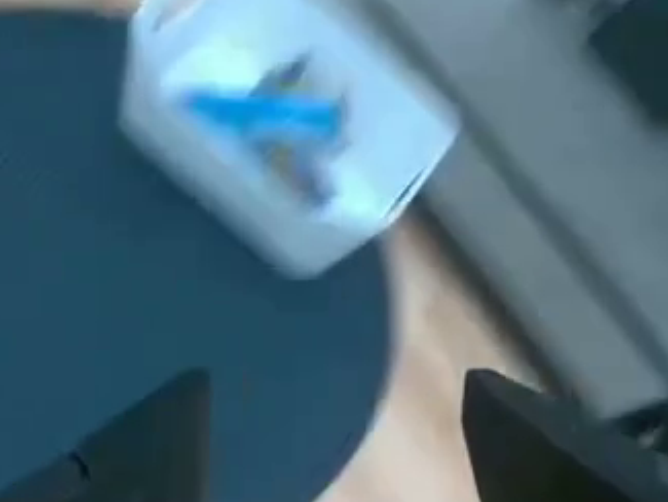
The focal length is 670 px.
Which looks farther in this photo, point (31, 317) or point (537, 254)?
point (537, 254)

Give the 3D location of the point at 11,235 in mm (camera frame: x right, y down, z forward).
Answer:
(-184, -9, 367)

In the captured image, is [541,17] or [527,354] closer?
[527,354]

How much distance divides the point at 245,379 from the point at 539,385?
0.775 feet

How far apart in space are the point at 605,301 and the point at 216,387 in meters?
1.83

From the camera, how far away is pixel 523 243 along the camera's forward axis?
1.96 meters

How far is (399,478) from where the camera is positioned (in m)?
0.41

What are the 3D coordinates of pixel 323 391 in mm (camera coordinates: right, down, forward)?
(-7, 88, 416)

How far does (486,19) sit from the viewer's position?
8.035 feet

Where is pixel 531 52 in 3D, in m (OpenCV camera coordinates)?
(0.699, -0.707, 2.487)

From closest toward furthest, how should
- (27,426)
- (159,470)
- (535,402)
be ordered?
(159,470) → (535,402) → (27,426)

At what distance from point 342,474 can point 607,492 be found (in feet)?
1.14

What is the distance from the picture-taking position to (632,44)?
2.51 meters

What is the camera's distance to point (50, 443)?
324 millimetres

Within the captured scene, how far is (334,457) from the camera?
398 millimetres

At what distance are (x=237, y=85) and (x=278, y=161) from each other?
85 mm

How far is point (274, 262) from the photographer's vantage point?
1.463 feet

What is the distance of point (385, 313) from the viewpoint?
46.9 cm

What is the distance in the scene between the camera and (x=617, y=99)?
8.569 ft

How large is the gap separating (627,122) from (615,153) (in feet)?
0.69

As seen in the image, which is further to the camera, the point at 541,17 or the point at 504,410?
the point at 541,17

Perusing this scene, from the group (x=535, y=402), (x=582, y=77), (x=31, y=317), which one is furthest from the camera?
(x=582, y=77)

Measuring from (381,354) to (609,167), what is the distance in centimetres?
213.7
